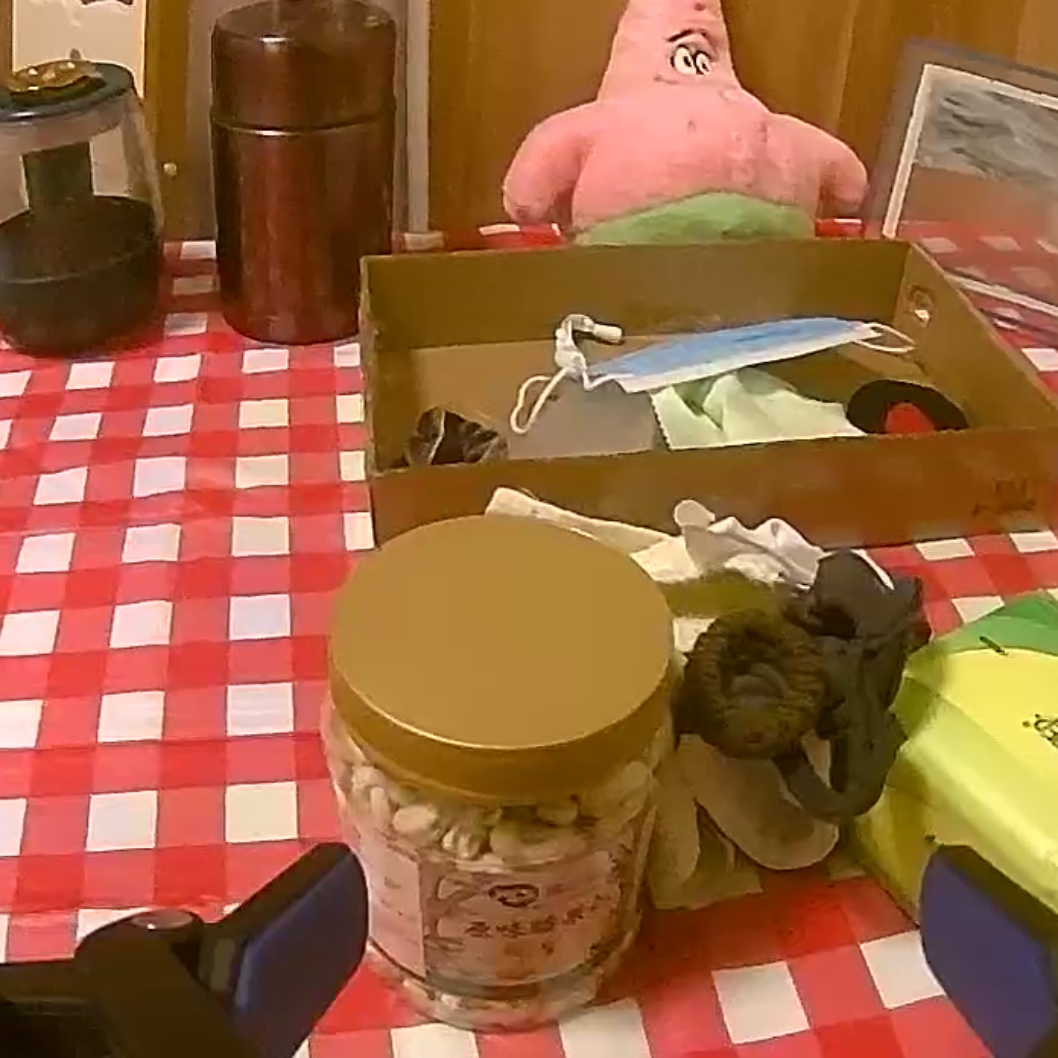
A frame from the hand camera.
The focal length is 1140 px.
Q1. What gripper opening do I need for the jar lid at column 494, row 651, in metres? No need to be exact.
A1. 0.09 m.

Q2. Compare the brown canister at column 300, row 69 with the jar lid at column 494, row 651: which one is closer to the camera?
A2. The jar lid.

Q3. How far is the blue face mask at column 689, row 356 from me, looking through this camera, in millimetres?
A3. 574 mm.

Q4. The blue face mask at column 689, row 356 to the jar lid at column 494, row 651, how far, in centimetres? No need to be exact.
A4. 32 cm.

